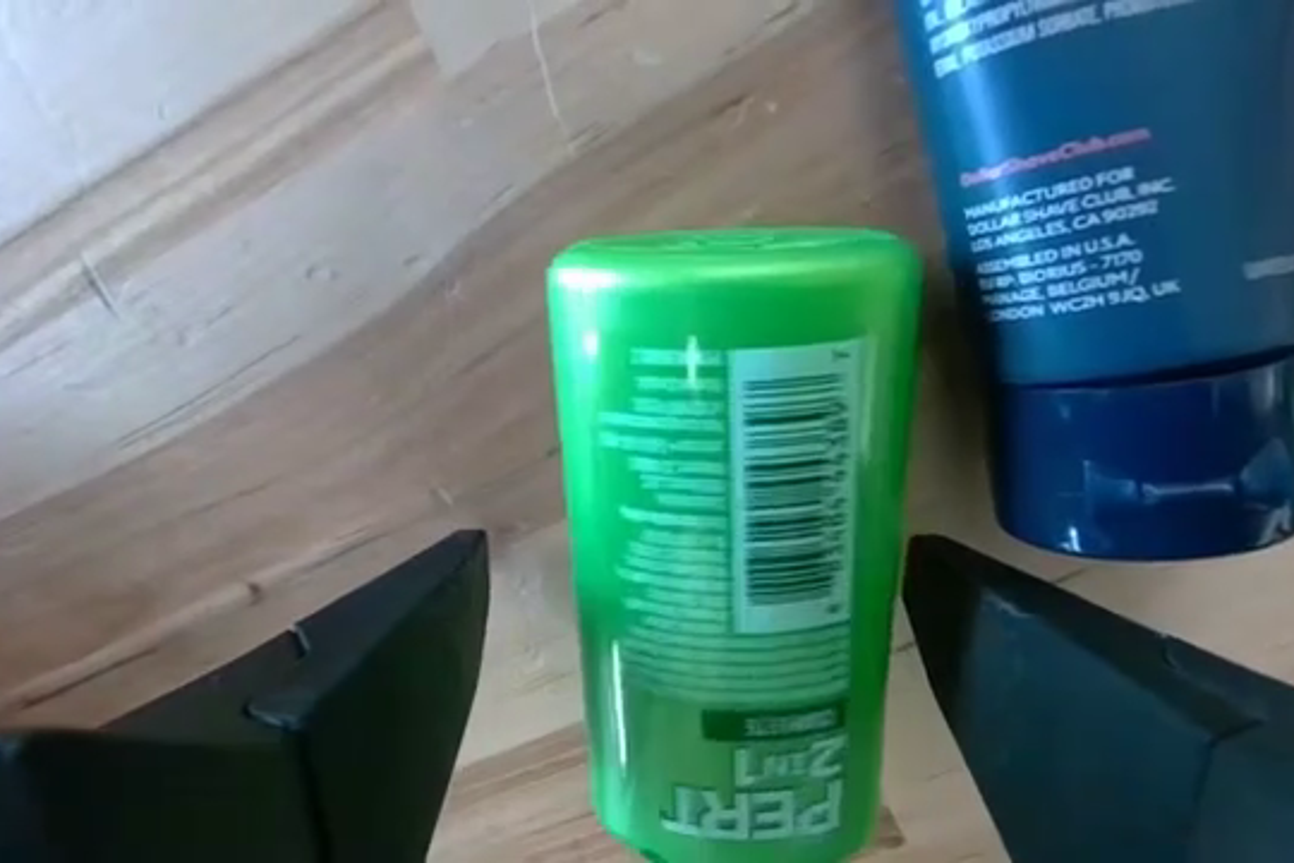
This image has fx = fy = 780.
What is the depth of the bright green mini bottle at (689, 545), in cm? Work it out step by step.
Real span ~ 3.4 cm
Edges: (571, 545), (902, 545)
Apparent span = 902 - 571 = 331 px
Distance from the camera = focal length * real span / apparent span = 780 * 3.4 / 331 = 8.0 cm
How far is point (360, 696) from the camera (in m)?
0.066
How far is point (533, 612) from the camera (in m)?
0.110
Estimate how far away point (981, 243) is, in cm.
7.6
